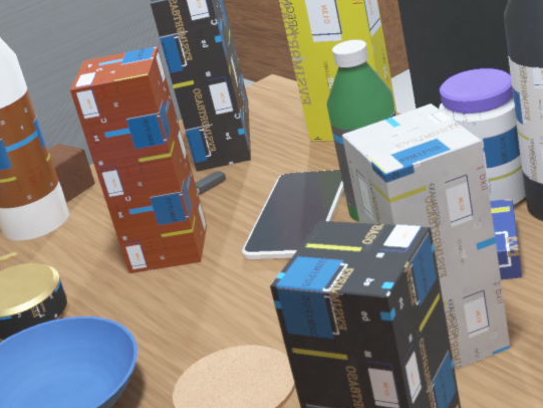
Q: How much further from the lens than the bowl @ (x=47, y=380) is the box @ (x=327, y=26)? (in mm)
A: 220
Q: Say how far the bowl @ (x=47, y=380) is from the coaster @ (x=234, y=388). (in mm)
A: 172
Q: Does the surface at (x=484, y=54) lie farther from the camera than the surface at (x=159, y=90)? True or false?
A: true
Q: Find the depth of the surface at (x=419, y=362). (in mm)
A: 629
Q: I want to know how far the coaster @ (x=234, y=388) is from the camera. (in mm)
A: 874
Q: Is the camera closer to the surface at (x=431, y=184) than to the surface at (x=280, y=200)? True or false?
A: true
